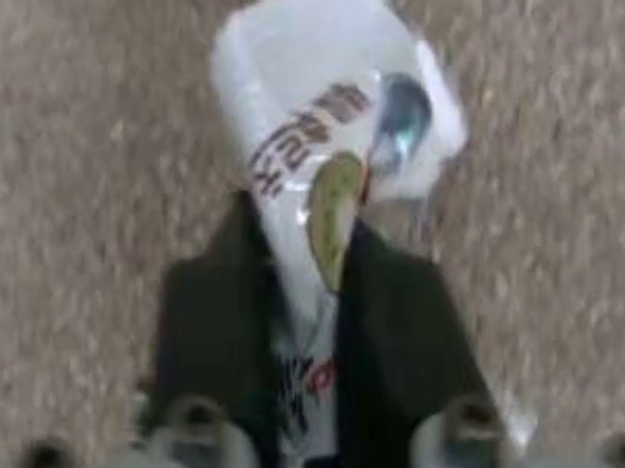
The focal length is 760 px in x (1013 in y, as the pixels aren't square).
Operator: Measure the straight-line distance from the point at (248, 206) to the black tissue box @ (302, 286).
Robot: I can't see the black tissue box here.
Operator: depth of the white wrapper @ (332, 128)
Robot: Roughly 13.3 cm
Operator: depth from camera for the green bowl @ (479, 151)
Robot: I'd need a view that shows the green bowl, and this one doesn't.
